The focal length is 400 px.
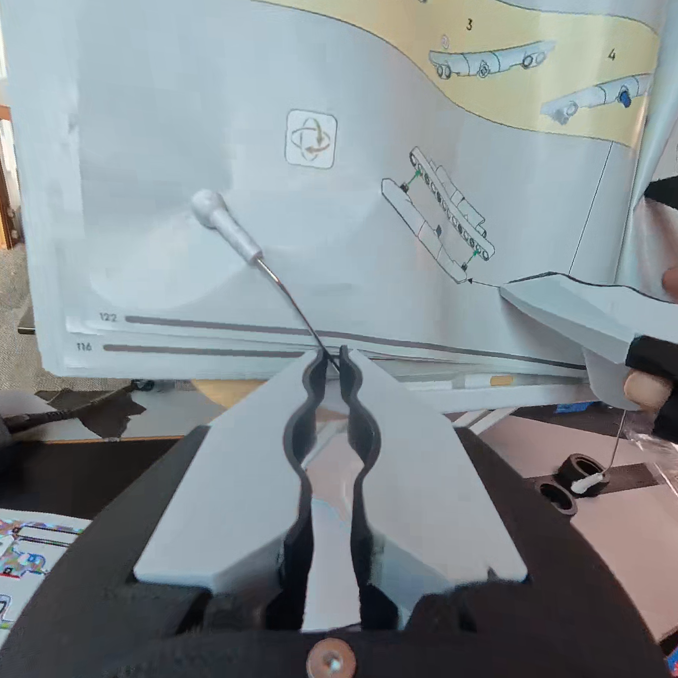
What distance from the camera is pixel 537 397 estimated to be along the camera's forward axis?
0.656 feet

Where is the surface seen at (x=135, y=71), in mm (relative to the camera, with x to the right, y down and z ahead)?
(-58, -74, 125)

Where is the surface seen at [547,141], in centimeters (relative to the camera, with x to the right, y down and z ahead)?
(8.9, -8.2, 18.7)

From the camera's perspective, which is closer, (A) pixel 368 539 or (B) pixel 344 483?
(A) pixel 368 539

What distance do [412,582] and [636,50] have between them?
0.234 meters

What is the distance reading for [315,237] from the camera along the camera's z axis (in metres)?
0.146

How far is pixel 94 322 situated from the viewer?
128mm

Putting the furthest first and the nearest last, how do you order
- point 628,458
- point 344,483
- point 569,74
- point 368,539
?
point 628,458 > point 344,483 > point 569,74 > point 368,539

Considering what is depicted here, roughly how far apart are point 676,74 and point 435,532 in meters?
0.246

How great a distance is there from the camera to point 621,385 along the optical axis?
0.173 metres

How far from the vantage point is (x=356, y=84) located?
147 mm

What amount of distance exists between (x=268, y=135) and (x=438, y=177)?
0.225ft

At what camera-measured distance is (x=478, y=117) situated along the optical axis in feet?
0.575

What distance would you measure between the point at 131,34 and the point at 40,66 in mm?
26

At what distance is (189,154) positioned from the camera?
131mm

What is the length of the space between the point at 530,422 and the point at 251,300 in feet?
1.531

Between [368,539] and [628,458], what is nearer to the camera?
[368,539]

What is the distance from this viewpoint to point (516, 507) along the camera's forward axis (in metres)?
0.073

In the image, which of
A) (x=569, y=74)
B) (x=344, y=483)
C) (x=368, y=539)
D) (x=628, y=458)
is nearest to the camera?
(x=368, y=539)

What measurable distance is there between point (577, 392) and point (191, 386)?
1.074ft

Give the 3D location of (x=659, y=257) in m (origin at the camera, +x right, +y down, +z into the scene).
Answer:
(0.167, -0.039, 0.219)

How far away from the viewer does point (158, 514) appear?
70 millimetres
